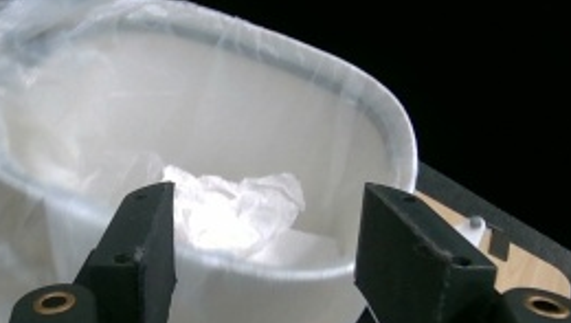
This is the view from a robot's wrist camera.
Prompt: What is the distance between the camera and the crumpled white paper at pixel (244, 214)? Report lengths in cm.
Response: 31.3 centimeters

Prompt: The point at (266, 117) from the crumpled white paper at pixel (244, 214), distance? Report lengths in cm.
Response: 6.5 centimeters

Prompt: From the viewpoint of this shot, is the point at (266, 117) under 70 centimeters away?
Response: yep

